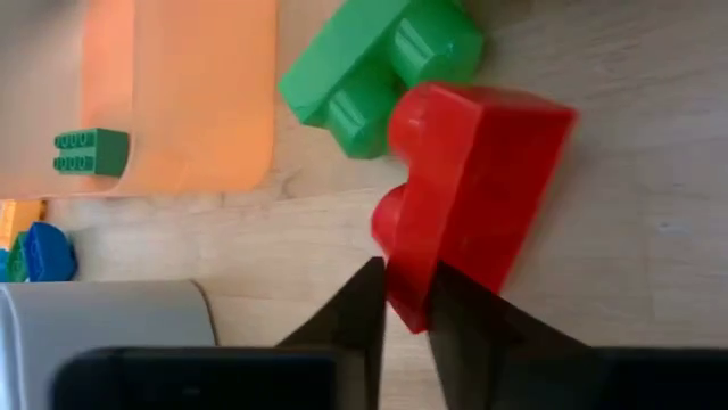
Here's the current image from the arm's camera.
> I wonder if the red brick seen at [472, 199] is further away from the camera than pixel [27, 50]. Yes or no?
No
> I want to know how far pixel [408, 271] is from the camera.
Estimated at 93 mm.
> Measured from the camera, is pixel [287, 35] farther than pixel [365, 137]? Yes or no?
Yes
> Which of these is closer to the viewer: pixel [49, 122] or pixel [218, 281]?
The closer one is pixel [218, 281].
> Need depth of pixel [653, 279] from the camera.
Approximately 95 mm.
